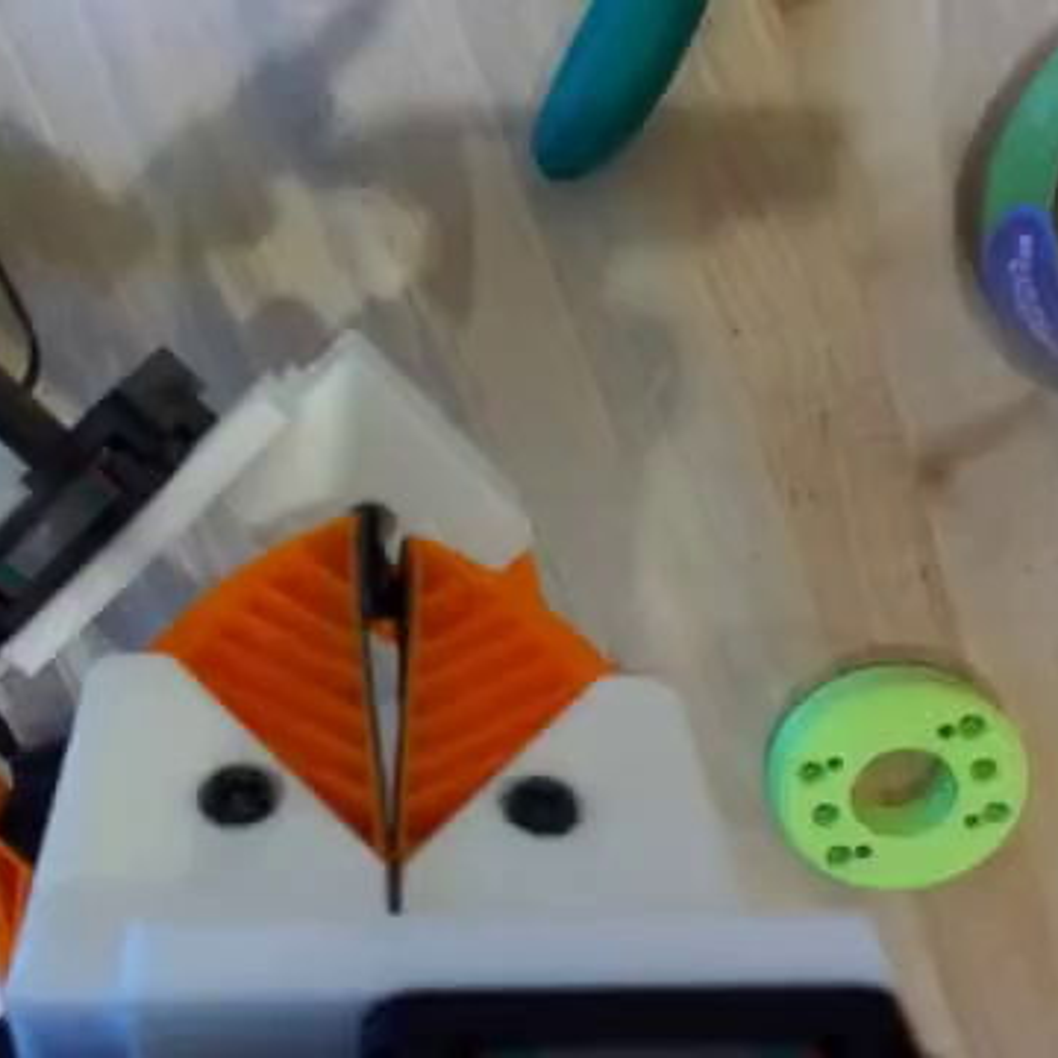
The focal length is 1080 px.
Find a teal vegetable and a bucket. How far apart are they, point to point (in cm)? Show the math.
Teal vegetable: pixel (624, 72), depth ≈ 31.2 cm
Bucket: pixel (1024, 180), depth ≈ 29.2 cm
Difference across the image ≈ 11.1 cm
Depth difference = 31.2 − 29.2 = 2.0 cm
Straight-line distance = √(difference across the image² + depth difference²) = √(11.1² + 2.0²) = 11.3 cm
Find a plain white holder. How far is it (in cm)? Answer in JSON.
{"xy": [339, 427], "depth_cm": 20.4}
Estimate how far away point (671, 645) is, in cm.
40.3
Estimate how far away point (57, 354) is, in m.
0.386
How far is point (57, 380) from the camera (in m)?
0.389
